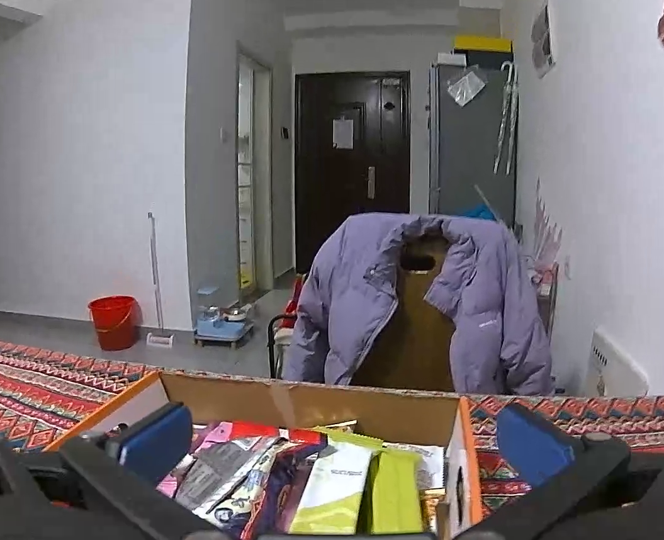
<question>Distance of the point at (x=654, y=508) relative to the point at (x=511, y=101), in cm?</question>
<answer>About 301.1 cm, straight-line.</answer>
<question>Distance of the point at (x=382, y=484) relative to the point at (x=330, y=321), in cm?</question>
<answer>About 90.5 cm, straight-line.</answer>
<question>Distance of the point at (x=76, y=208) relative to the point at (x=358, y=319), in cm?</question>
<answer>About 256.6 cm, straight-line.</answer>
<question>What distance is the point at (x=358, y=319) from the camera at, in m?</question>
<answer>Approximately 1.166 m.</answer>
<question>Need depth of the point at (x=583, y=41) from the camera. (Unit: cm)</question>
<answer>The point at (x=583, y=41) sits about 133.6 cm away.</answer>
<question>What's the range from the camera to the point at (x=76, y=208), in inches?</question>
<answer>113.2 in.</answer>
